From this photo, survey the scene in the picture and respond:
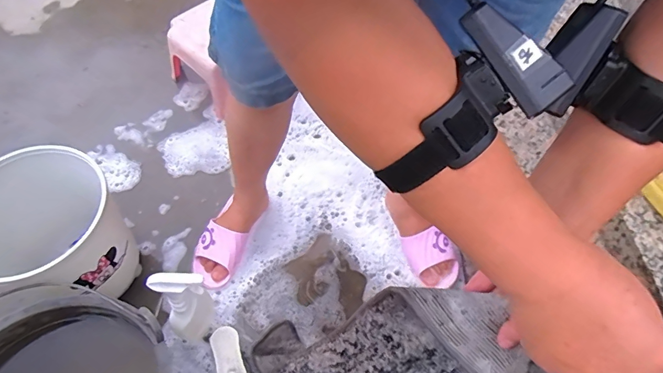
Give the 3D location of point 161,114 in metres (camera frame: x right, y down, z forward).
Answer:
(-0.445, -0.188, 1.066)

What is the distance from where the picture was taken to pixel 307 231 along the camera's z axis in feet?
2.98

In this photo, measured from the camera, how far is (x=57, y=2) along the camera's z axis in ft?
4.12

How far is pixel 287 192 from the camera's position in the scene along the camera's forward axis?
957 millimetres

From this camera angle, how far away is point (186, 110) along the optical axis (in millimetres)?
1079

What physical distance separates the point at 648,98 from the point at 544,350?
16.6cm

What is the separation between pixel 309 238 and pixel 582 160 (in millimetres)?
655

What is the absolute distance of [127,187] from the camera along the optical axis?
94.2 cm

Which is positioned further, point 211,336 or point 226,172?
point 226,172

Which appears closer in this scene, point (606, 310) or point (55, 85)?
point (606, 310)

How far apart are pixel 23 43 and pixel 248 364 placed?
1130 millimetres

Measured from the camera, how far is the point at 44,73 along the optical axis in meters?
1.11

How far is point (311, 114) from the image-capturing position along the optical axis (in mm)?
1095

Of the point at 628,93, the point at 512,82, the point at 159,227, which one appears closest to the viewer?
the point at 512,82

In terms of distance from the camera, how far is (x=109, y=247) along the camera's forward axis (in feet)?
2.22

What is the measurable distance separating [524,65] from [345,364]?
0.46 meters

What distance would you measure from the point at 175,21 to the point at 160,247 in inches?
22.14

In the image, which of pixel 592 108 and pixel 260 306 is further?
pixel 260 306

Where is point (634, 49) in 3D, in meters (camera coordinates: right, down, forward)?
(0.187, -0.085, 0.272)

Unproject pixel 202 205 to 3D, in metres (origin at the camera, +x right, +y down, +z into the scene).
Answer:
(-0.297, 0.045, 0.933)

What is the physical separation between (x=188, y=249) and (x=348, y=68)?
0.75 m

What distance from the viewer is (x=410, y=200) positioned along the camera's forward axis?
26.1cm

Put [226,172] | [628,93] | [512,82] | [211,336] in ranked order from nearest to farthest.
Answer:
[512,82] < [628,93] < [211,336] < [226,172]
